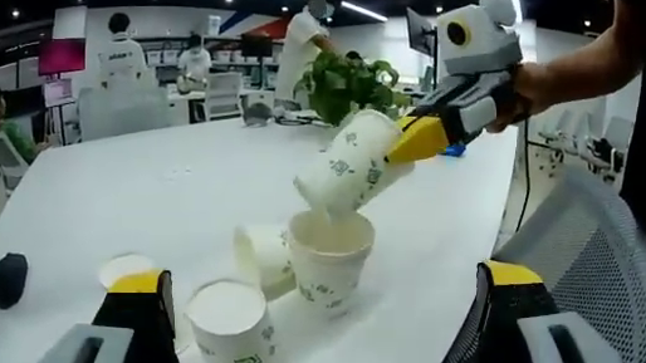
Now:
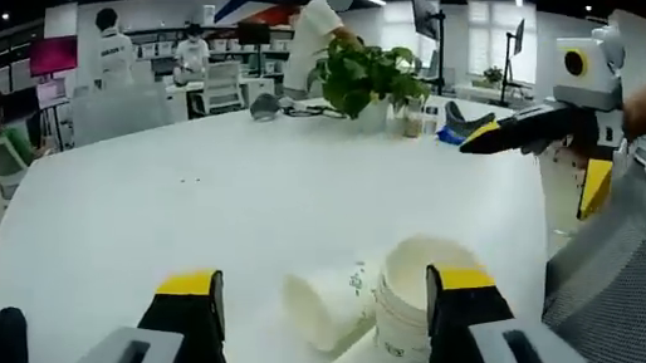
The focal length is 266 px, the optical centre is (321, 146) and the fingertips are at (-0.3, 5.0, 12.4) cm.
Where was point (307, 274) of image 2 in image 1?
[247, 227]
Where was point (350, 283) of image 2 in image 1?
[279, 236]
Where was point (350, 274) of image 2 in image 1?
[280, 230]
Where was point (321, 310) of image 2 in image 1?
[251, 251]
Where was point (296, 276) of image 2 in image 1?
[240, 229]
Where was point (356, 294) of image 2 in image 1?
[282, 245]
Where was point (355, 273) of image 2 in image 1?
[285, 230]
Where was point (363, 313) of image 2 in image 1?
[289, 262]
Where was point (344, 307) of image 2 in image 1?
[271, 253]
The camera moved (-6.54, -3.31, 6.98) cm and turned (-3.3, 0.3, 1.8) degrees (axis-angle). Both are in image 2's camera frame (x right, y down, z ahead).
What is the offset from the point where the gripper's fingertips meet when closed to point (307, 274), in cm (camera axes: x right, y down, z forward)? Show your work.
Same point in image 1: (247, 227)
Lens distortion: too large to triangulate
Estimated depth ≈ 20.4 cm
Right of the camera ≈ -1.2 cm
Down from the camera ≈ 10.7 cm
Offset = (right, down, depth) − fingertips = (-1.2, 10.7, 20.4) − (-0.3, 5.0, 12.4) = (-0.9, 5.7, 8.0) cm
Between the fingers? no
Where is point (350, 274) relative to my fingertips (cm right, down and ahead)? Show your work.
Same point in image 1: (280, 230)
Lens distortion: small
With the camera's turn undone = (280, 230) rotated by (3.3, -0.3, -1.8) degrees = (282, 215)
Disparity in x = 282 − 350 = -68 px
Pixels from centre = 282 − 321 = -39 px
Depth = (focal length × move right − pixels from centre × move ahead) / disparity = (266 × (-6.54) − (-39) × 6.98) / (-68) = (-1739.64 − (-272.22)) / (-68) = -1467.42 / (-68) = 21.6 cm
Right of the camera ≈ 2.5 cm
Down from the camera ≈ 11.3 cm
Offset = (right, down, depth) − fingertips = (2.5, 11.3, 21.6) − (-0.3, 5.0, 12.4) = (2.8, 6.3, 9.2) cm
Between the fingers? no
